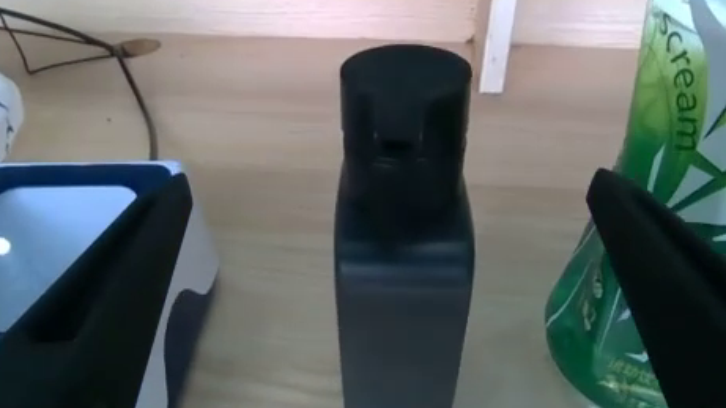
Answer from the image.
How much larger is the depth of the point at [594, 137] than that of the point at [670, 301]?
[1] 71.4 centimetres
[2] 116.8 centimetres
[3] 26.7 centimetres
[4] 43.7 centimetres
3
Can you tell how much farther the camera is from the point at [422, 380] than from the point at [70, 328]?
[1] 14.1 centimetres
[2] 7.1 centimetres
2
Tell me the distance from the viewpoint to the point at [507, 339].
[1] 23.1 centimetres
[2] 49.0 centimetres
1
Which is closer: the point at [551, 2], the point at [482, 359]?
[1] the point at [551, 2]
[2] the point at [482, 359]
2
